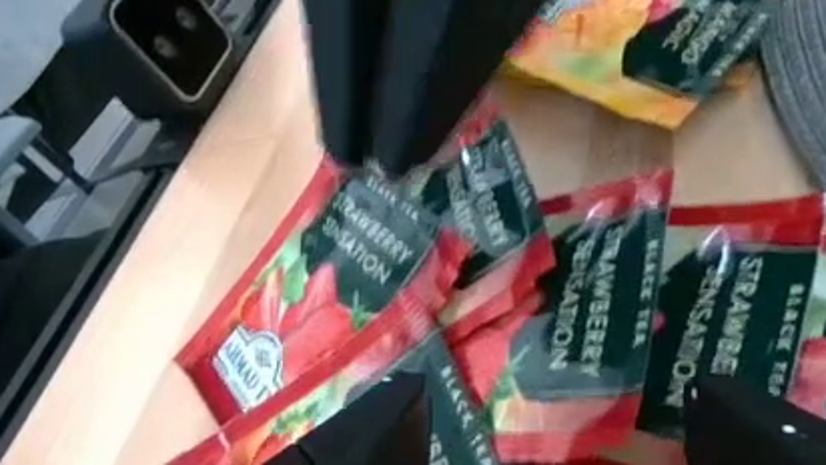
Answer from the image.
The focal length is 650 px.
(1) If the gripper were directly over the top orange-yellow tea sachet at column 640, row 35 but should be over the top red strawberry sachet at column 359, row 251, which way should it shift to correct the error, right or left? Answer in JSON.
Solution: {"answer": "left"}
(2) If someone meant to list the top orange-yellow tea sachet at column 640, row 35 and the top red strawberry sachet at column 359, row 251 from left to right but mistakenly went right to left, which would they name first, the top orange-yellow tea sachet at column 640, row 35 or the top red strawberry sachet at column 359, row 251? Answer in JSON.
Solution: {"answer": "the top orange-yellow tea sachet"}
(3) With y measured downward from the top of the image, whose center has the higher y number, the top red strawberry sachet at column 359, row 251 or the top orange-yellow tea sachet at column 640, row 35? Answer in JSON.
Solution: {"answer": "the top red strawberry sachet"}
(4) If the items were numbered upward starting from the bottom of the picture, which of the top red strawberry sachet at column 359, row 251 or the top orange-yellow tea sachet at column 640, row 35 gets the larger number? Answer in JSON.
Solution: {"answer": "the top orange-yellow tea sachet"}
